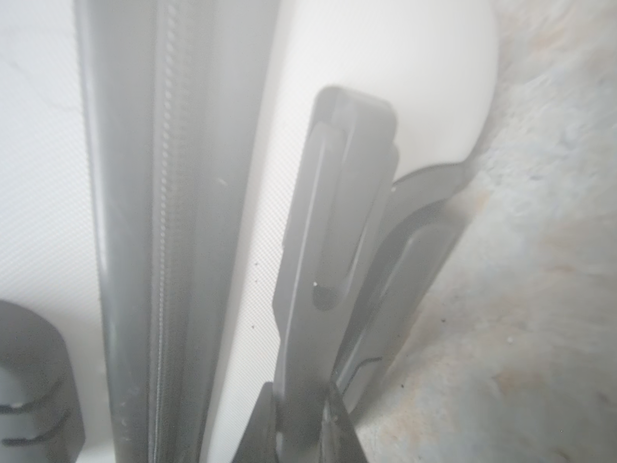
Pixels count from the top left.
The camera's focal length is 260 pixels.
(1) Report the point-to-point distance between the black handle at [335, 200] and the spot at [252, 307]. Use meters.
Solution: 0.047
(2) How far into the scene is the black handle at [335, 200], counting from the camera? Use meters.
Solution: 0.061
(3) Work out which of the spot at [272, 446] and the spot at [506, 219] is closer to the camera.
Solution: spot at [272, 446]
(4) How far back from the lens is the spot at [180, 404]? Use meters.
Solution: 0.092
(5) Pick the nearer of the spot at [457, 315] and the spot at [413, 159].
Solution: spot at [413, 159]
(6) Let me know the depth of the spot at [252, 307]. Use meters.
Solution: 0.086
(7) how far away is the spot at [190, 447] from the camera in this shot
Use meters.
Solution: 0.104
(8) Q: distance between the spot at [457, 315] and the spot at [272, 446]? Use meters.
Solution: 0.081
